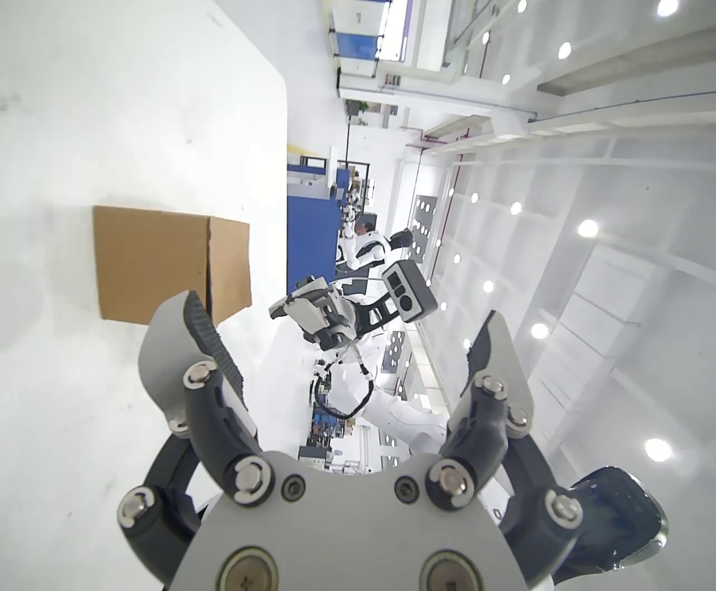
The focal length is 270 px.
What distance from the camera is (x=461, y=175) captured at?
8.64 metres

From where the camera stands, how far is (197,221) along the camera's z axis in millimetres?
175

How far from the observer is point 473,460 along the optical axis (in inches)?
2.39

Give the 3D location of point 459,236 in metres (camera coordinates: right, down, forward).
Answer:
(3.669, -2.196, 8.807)

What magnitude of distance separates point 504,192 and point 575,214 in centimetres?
195.9

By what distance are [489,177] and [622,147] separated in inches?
128.29

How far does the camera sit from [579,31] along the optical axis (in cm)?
474.8

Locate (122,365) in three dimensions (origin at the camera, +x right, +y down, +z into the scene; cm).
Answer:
(-18.8, 5.2, 21.3)

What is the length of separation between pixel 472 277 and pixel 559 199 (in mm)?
3086

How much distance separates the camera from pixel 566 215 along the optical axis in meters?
6.99

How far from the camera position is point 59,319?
0.15 metres

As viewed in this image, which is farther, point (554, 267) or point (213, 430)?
point (554, 267)

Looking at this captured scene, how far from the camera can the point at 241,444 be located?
0.07 meters

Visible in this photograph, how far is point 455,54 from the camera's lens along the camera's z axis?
6062 mm

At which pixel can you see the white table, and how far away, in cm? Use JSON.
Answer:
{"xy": [111, 84], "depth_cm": 16.7}

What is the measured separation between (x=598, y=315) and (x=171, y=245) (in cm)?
922.4

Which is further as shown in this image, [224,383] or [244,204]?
[244,204]

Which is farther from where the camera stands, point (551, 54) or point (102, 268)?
point (551, 54)
